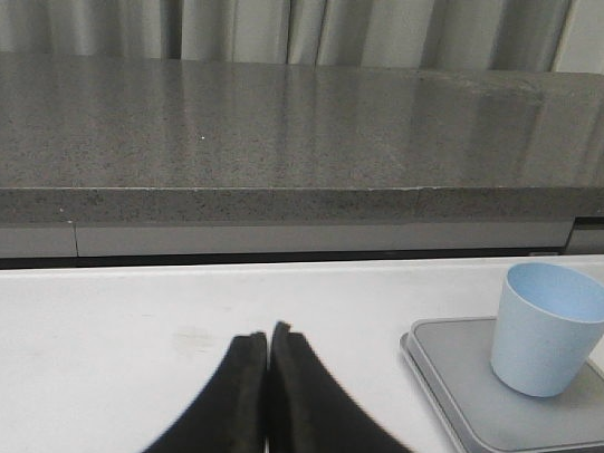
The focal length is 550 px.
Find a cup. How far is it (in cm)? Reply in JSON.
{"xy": [573, 306], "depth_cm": 40.7}
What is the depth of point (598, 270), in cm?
65.9
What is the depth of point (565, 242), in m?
0.686
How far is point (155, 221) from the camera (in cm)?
57.9
